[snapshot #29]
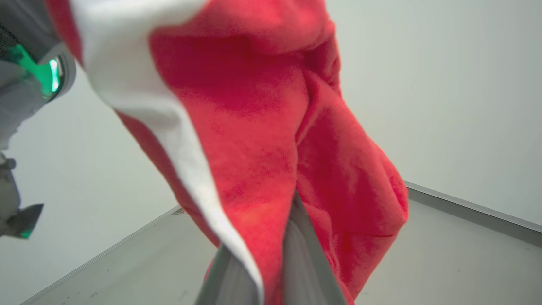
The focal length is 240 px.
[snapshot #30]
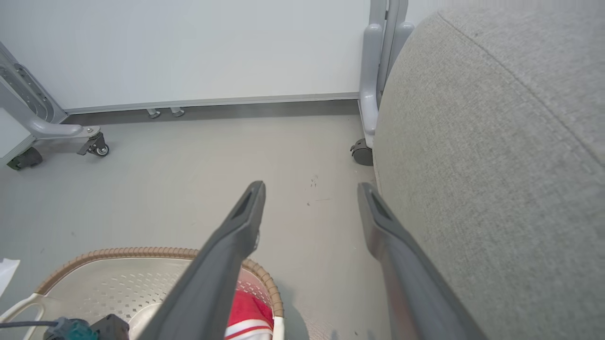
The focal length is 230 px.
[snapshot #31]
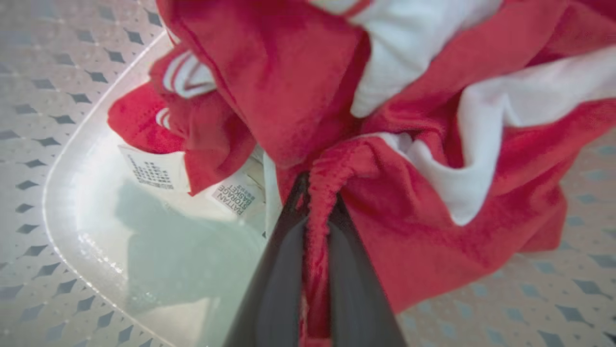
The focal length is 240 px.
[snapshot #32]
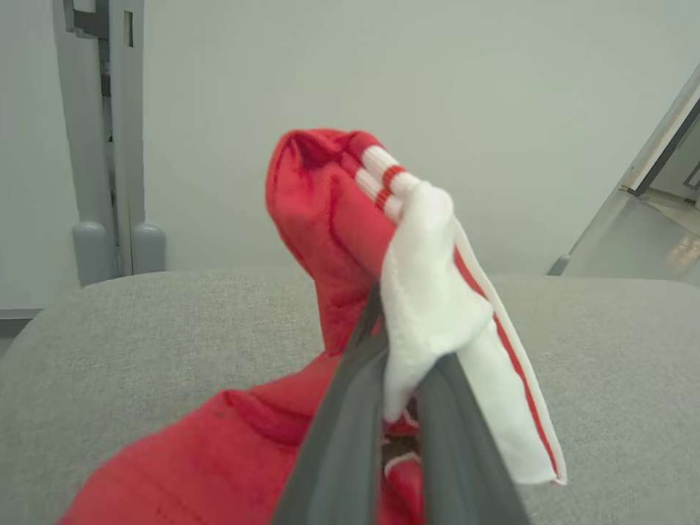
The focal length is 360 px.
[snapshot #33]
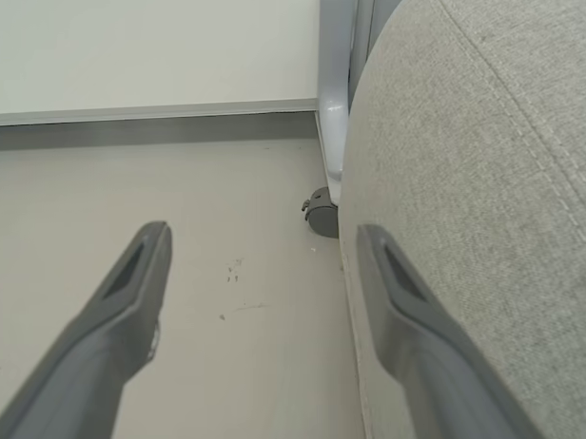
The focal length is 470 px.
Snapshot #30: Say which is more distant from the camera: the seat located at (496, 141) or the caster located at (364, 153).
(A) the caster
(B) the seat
(A)

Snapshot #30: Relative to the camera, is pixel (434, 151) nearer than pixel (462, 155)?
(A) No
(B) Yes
(A)

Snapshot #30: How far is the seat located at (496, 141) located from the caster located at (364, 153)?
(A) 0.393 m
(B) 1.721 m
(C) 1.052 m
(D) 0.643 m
(A)

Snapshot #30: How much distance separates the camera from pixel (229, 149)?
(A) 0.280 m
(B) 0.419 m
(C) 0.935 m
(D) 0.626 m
(D)

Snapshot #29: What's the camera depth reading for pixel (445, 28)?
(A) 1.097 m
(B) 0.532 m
(B)

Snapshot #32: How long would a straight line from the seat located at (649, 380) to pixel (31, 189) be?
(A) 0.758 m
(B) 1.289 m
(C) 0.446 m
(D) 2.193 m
(A)

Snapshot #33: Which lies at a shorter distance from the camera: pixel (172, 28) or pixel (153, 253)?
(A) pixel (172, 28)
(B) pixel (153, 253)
(B)

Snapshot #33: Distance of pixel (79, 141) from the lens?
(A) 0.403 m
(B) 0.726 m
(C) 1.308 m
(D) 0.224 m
(B)

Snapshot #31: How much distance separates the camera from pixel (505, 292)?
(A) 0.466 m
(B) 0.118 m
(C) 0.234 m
(B)

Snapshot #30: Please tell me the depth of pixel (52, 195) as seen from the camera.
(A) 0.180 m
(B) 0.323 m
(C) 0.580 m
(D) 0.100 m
(C)

